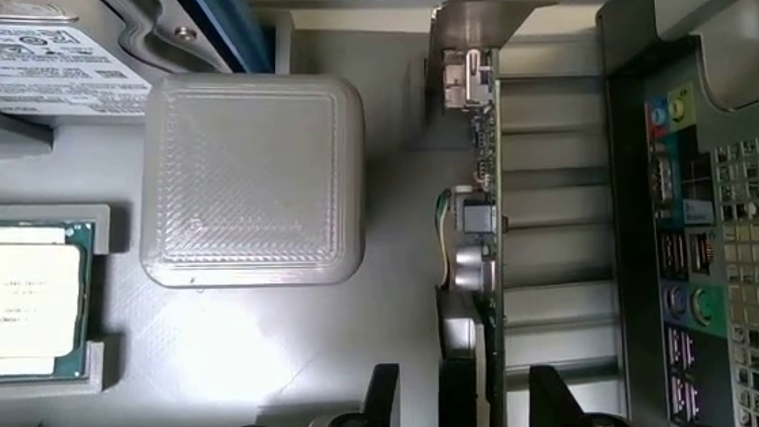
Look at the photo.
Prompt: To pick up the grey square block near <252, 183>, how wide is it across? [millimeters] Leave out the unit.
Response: 28

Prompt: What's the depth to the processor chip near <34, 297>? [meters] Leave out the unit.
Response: 0.179

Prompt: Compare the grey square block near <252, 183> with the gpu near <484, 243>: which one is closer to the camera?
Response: grey square block

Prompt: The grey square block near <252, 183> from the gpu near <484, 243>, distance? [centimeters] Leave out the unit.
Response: 7.7

